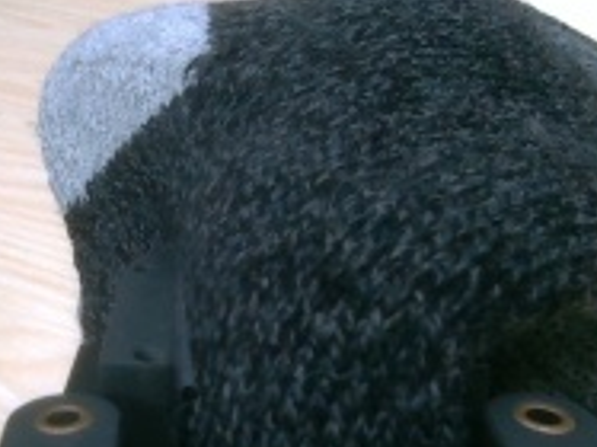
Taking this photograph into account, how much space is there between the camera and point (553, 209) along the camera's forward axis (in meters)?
0.085

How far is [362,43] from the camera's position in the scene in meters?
0.103

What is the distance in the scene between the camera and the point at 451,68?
99 millimetres

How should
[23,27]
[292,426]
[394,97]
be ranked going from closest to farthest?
[292,426]
[394,97]
[23,27]

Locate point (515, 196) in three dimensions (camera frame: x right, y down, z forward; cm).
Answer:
(2.5, -0.3, 8.5)

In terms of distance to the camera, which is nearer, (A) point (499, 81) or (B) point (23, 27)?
(A) point (499, 81)

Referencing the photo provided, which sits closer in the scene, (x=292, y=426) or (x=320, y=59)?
(x=292, y=426)

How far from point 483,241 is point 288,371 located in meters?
0.026

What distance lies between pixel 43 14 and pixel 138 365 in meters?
0.484

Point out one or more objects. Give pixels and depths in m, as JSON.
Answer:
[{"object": "socks", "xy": [413, 196], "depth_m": 0.083}]

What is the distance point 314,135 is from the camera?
0.091 metres

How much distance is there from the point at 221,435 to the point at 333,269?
0.072 ft

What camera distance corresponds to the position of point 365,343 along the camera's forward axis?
0.076 metres

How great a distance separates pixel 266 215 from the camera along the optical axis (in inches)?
3.30

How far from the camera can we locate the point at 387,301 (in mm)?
77

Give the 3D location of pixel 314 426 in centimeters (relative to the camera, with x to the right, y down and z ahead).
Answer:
(0.2, 2.1, 7.3)

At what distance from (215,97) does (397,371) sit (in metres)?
0.053

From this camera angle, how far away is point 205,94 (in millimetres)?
110
